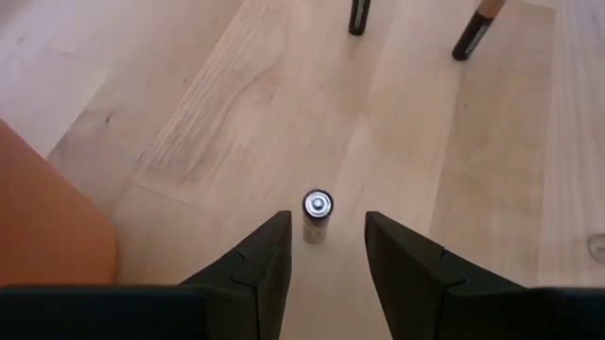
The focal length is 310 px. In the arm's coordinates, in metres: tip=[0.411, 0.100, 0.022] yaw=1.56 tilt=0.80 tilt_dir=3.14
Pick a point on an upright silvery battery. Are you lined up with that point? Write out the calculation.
Upright silvery battery: pixel (317, 216)
Going straight down, the gripper lands at: (333, 226)
Gap right in the picture ≈ -0.006 m
Gap up in the picture ≈ -0.001 m
Picture right, in the arm's axes = (cos(yaw), sin(yaw)) = (cos(1.56), sin(1.56)) = (0.011, 1.000)
Picture up, in the arm's axes = (-sin(yaw), cos(yaw)) = (-1.000, 0.011)
Move = gap right * picture right + gap up * picture up = -0.006 * (0.011, 1.000) + (-0.001) * (-1.000, 0.011) = (0.001, -0.006) m
Goal = tip + move = (0.411, 0.100) + (0.001, -0.006) = (0.412, 0.094) m
Distance to move = sqrt(0.001^2 + (-0.006)^2) = 0.006 m
Lined up (within 0.02 m)? 0.006 < 0.02, so yes
